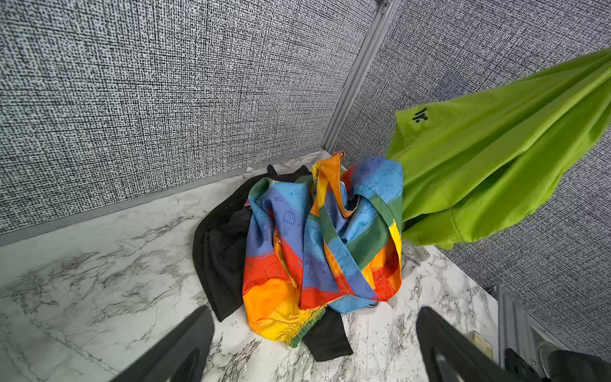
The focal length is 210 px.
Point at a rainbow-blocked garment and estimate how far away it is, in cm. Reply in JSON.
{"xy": [323, 256], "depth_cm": 28.9}
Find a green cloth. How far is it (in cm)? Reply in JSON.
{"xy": [484, 152], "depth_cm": 27.7}
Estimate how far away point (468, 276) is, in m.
0.628
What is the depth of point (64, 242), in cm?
31.3
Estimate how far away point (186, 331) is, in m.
0.076
